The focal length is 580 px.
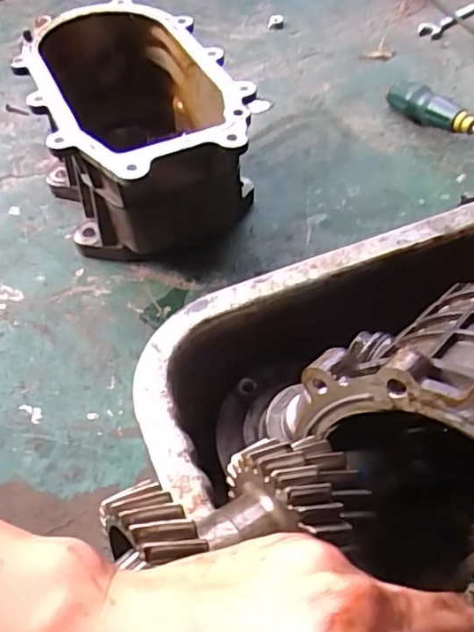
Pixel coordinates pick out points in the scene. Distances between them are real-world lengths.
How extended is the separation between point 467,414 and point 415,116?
1.749ft

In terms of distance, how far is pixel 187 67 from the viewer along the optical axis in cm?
54.6

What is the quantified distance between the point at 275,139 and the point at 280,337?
33.9 centimetres

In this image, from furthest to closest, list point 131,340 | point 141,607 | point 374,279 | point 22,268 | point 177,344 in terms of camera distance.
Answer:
point 22,268 → point 131,340 → point 374,279 → point 177,344 → point 141,607

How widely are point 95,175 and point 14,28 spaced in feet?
1.671

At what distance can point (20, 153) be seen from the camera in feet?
2.132

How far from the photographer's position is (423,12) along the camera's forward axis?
0.891 meters

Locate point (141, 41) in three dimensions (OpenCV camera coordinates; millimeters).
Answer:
(-97, -278, 608)

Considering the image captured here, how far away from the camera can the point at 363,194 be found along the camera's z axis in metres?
0.597

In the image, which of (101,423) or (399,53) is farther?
(399,53)

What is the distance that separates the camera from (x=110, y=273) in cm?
53.9

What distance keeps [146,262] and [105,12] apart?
0.263 meters

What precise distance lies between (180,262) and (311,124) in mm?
261

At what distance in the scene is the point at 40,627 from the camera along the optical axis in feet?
0.495

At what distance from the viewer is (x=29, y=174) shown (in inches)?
24.93

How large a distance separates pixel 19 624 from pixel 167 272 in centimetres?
40.5

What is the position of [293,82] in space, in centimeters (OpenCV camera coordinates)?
(7.1, -29.3, 74.7)

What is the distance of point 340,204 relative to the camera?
23.23 inches

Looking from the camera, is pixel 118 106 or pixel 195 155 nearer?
pixel 195 155

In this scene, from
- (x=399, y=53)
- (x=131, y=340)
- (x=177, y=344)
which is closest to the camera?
(x=177, y=344)

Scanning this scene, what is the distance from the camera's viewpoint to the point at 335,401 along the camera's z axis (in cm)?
26.4

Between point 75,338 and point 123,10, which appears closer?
point 75,338

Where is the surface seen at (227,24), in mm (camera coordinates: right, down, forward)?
(-13, -410, 843)
